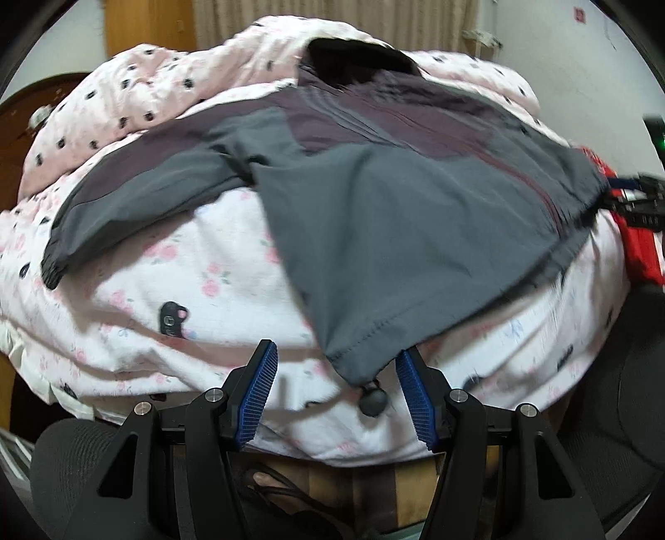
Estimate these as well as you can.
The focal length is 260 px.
Is the surface at (499, 235) out past 190mm from the camera? Yes or no?
no
Is it more than 280mm from the camera to the surface at (192, 158)? Yes or no?
no
How far off is the surface at (273, 268) from whoever took this picture in millimetres?
About 142mm from the camera.
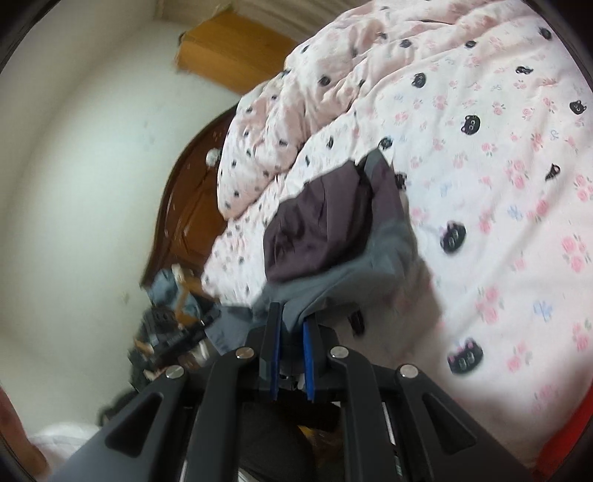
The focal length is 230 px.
Is the surface at (113, 124) out past 700mm from the camera? Yes or no?
yes
Is it more than 2000mm from the camera to the surface at (169, 256)? Yes or no?
no
How far off is the surface at (458, 385) from whoever took this picture in millimetres?
About 125mm from the camera.
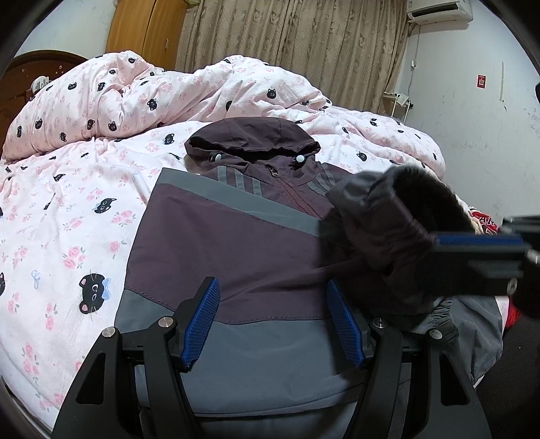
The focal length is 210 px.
Is the surface at (375, 321) out past 200mm from the camera? Yes or no?
no
Is it more than 190mm from the camera to the surface at (340, 239)? Yes or no?
no
How far off is the surface at (219, 220) from whoever took this picture in millimetres?
About 145mm from the camera.
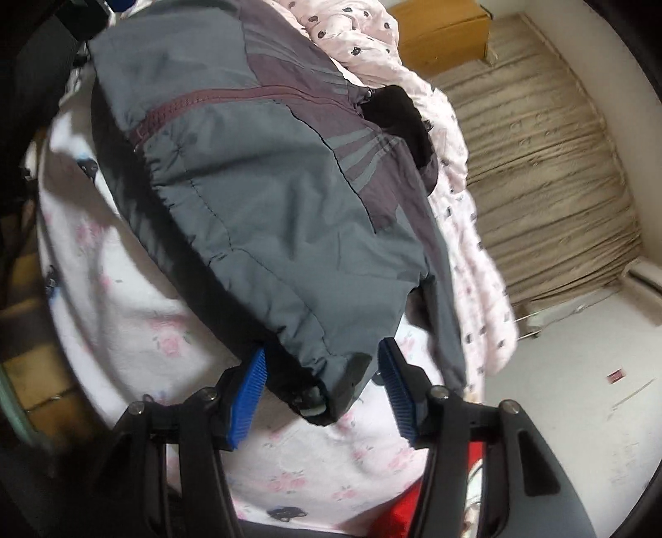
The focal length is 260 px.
Is the surface at (395, 435) out past 90mm from the camera? Yes or no?
yes
Is it more than 800mm from the camera to the surface at (478, 96)? Yes or no?
yes
How far off is the surface at (427, 75) from whoever took this picture in millimetres?
About 1590mm from the camera.
